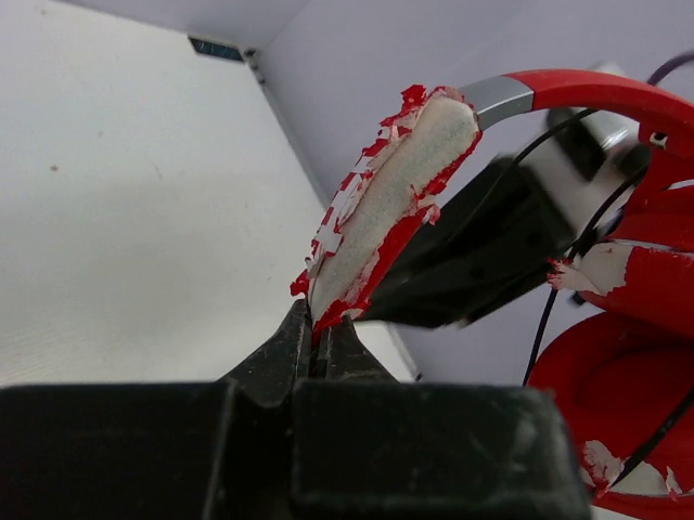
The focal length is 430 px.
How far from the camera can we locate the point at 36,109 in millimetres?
423

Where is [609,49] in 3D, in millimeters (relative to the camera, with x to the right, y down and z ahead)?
(346, -274, 537)

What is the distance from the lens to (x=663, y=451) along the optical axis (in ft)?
0.46

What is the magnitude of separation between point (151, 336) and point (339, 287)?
0.36 m

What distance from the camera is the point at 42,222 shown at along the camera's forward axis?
0.39 metres

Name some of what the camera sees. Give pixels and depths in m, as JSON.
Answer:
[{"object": "headband", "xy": [390, 184], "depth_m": 0.105}, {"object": "red ear cup", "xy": [624, 363], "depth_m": 0.154}]

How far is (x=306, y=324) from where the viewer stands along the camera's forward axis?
117 millimetres

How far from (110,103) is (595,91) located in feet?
1.72

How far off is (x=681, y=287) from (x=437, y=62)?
606 mm

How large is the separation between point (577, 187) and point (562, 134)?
0.090ft

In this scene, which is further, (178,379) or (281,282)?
(281,282)

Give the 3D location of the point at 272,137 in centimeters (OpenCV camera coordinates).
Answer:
(-10.9, -21.1, 70.4)

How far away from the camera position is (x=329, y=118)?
75.9 centimetres

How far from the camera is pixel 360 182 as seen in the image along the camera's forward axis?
0.11 m

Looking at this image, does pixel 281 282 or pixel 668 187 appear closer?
pixel 668 187

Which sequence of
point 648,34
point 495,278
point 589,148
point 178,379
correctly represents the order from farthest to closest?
1. point 648,34
2. point 178,379
3. point 495,278
4. point 589,148

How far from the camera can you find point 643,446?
0.455ft

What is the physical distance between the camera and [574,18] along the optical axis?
55.0 centimetres
